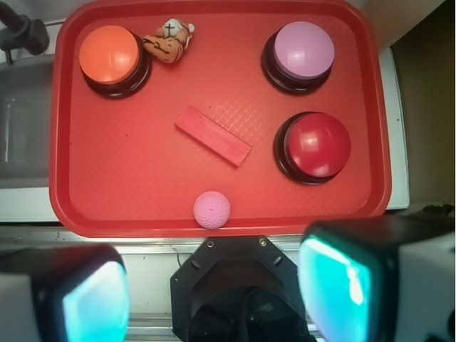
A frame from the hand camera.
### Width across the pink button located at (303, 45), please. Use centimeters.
7.0

